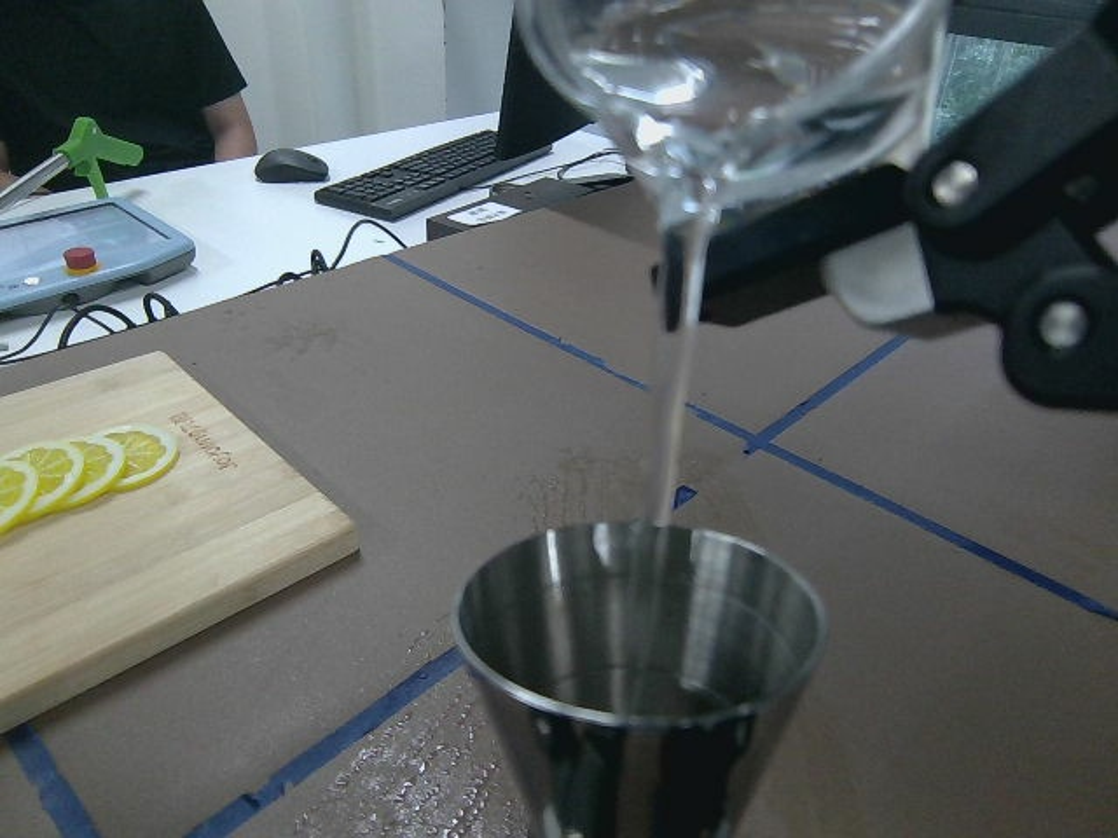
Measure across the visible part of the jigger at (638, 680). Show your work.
Real size ≈ 4.0 cm
Edge pixels: (476, 680), (807, 680)
Size in the image = 807 - 476 = 331 px
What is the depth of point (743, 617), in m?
0.130
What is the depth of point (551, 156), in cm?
138.9
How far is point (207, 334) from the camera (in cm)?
59.7
